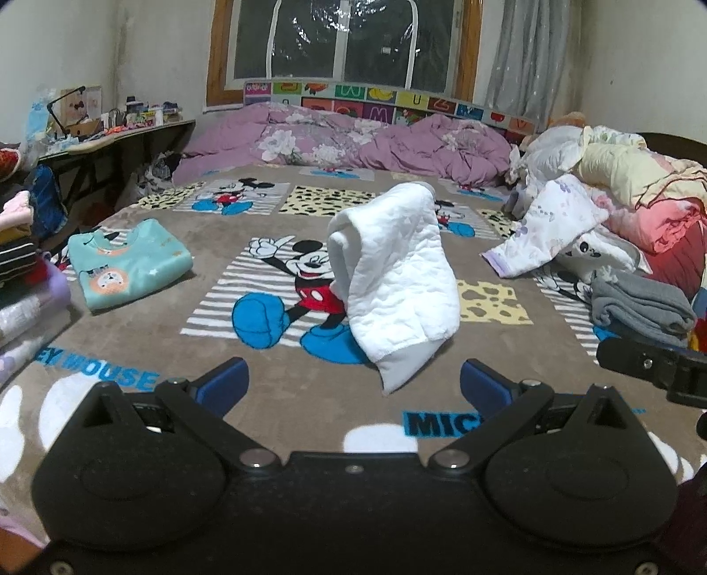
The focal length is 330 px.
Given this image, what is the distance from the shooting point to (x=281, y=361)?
1.189 ft

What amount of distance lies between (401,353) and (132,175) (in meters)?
1.77

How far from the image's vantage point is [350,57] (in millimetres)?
1472

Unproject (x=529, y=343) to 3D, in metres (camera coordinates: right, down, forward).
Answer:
(0.259, 0.085, 0.435)

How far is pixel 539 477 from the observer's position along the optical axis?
1.89 inches

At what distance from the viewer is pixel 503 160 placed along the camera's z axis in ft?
4.43

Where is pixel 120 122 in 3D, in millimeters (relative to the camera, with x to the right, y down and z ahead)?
(-1311, -910, 1325)

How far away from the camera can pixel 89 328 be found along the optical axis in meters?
0.34

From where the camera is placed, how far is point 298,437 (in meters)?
0.28

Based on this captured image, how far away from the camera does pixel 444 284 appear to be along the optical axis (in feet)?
1.31

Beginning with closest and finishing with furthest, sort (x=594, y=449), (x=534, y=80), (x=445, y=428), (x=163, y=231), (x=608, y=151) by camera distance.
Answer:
(x=594, y=449) < (x=445, y=428) < (x=163, y=231) < (x=608, y=151) < (x=534, y=80)

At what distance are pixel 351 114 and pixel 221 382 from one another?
5.857ft

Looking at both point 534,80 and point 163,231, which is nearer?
point 163,231

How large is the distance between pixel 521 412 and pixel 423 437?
0.808 feet

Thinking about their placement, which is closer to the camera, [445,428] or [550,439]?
[550,439]

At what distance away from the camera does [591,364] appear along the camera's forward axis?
395mm

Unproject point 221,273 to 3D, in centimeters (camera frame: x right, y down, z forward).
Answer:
(-22.2, -2.0, 51.6)

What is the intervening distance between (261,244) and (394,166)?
0.95m

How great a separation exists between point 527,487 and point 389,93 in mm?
1845

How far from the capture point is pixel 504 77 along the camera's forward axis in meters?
1.44

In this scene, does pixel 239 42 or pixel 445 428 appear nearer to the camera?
pixel 445 428

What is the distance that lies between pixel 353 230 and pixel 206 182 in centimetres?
91.8

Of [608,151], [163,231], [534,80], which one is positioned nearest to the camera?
[163,231]
